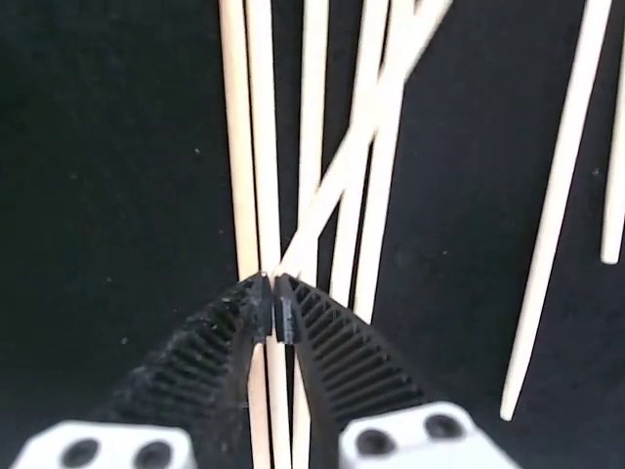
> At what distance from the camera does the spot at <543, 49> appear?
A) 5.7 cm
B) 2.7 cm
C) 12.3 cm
C
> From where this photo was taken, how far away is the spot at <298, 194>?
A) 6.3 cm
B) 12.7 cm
B
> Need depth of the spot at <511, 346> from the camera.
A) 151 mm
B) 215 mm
A
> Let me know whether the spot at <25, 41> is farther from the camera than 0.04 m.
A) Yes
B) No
A
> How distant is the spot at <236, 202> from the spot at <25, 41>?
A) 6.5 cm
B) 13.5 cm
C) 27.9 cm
A
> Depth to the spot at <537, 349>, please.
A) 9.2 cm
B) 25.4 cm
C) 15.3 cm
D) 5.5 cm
C
